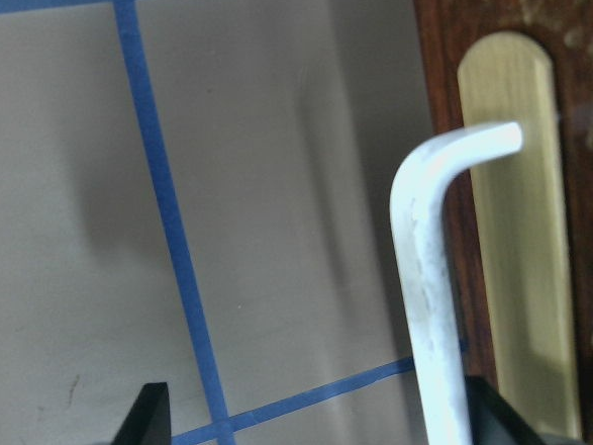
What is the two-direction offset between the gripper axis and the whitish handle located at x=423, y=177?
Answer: right by 0.030 m / up by 0.073 m
